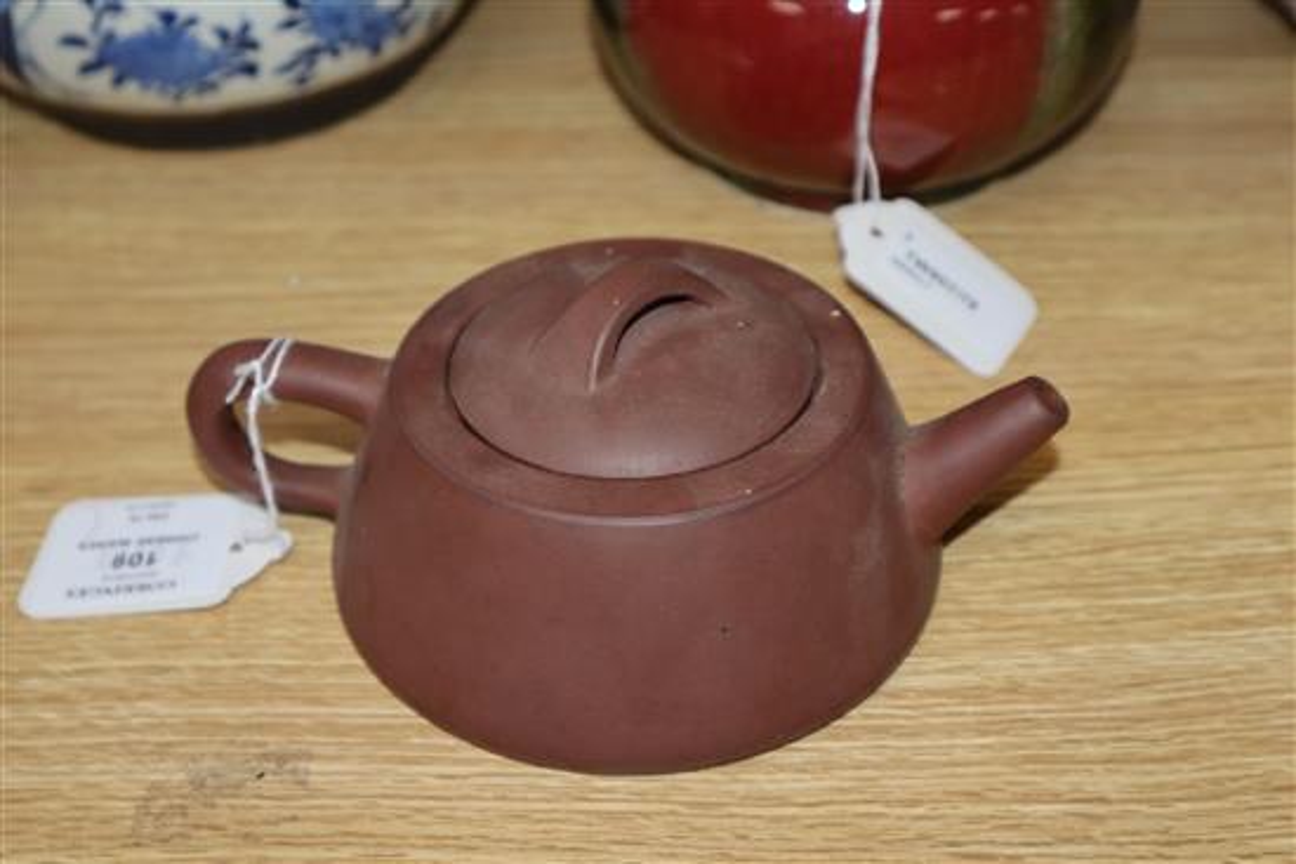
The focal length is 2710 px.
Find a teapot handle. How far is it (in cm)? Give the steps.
Location: (291, 384)
Opposite edges: (196, 443), (382, 384)
Size in pixels = sqrt((382 - 196)^2 + (443 - 384)^2) = 195 px
Actual size ≈ 3.9 cm
Distance from the camera = focal length * actual size / size in pixels = 2710 * 3.9 / 195 = 54.2 cm
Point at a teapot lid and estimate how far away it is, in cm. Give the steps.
Location: (632, 368)
Opposite edges: (448, 377), (816, 354)
Size in pixels = sqrt((816 - 448)^2 + (377 - 354)^2) = 369 px
Actual size ≈ 6.7 cm
Distance from the camera = focal length * actual size / size in pixels = 2710 * 6.7 / 369 = 49.2 cm
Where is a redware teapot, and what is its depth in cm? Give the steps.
Location: (635, 502)
Opposite edges: (203, 453), (1037, 446)
Size in pixels = sqrt((1037 - 203)^2 + (453 - 446)^2) = 834 px
Actual size ≈ 15.2 cm
Distance from the camera = focal length * actual size / size in pixels = 2710 * 15.2 / 834 = 49.4 cm
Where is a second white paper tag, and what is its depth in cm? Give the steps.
Location: (934, 281)
Opposite edges: (840, 208), (1016, 344)
Size in pixels = sqrt((1016 - 840)^2 + (344 - 208)^2) = 222 px
Actual size ≈ 4.9 cm
Distance from the camera = focal length * actual size / size in pixels = 2710 * 4.9 / 222 = 59.8 cm
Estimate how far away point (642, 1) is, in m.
0.619
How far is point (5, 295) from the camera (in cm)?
64.1
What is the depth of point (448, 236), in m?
0.656
